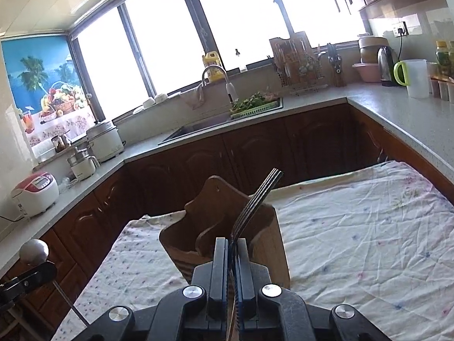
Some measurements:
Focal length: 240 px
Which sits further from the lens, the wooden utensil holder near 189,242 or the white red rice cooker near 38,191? white red rice cooker
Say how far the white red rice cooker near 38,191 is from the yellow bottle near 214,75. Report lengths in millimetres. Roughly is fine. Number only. 1415
